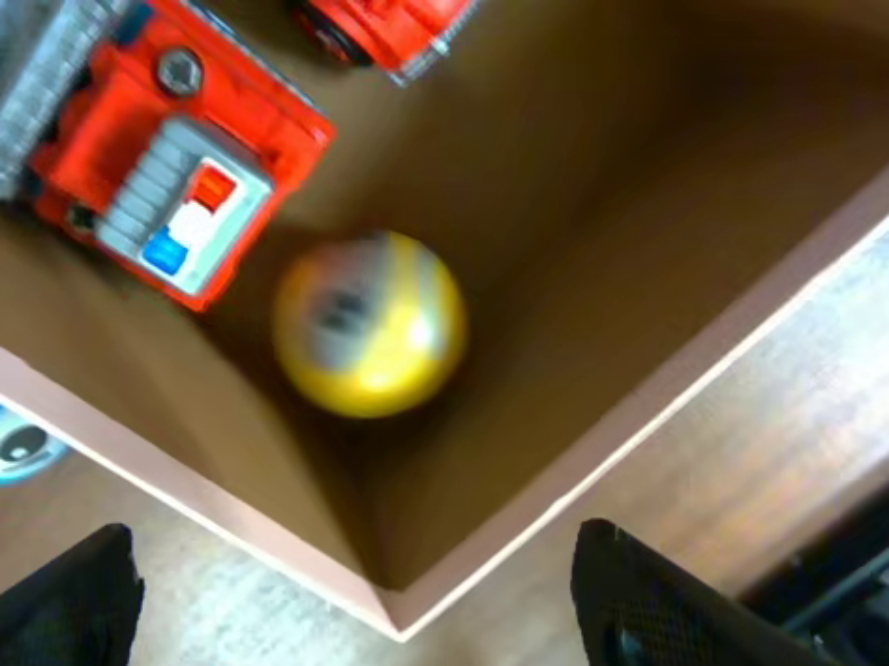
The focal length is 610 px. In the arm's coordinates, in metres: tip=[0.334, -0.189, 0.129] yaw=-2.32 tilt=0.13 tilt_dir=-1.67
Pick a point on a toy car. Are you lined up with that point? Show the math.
Toy car: pixel (100, 104)
Going straight down, the gripper lands at: (328, 344)
Gap right in the image ≈ -0.049 m
Gap up in the image ≈ 0.065 m
Image right, in the arm's axes = (cos(yaw), sin(yaw)) = (cos(-2.32), sin(-2.32)) = (-0.681, -0.732)
Image up, in the arm's axes = (-sin(yaw), cos(yaw)) = (0.732, -0.681)
Move = gap right × image right + gap up × image up = -0.049 × (-0.681, -0.732) + 0.065 × (0.732, -0.681) = (0.081, -0.008) m
Target = tip + move = (0.334, -0.189) + (0.081, -0.008) = (0.415, -0.197) m
Distance to move = √(0.081² + (-0.008)²) = 0.081 m
Lined up (within 0.02 m)? 0.081 ≥ 0.02, so no
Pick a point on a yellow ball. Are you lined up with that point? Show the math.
Yellow ball: pixel (370, 308)
Going straight down, the gripper lands at: (328, 344)
Gap right in the image ≈ 0.012 m
Gap up in the image ≈ 0.010 m
Image right, in the arm's axes = (cos(yaw), sin(yaw)) = (cos(-2.32), sin(-2.32)) = (-0.681, -0.732)
Image up, in the arm's axes = (-sin(yaw), cos(yaw)) = (0.732, -0.681)
Move = gap right × image right + gap up × image up = 0.012 × (-0.681, -0.732) + 0.010 × (0.732, -0.681) = (-0.001, -0.016) m
Target = tip + move = (0.334, -0.189) + (-0.001, -0.016) = (0.333, -0.205) m
Distance to move = √((-0.001)² + (-0.016)²) = 0.016 m
Lined up (within 0.02 m)? 0.016 < 0.02, so yes
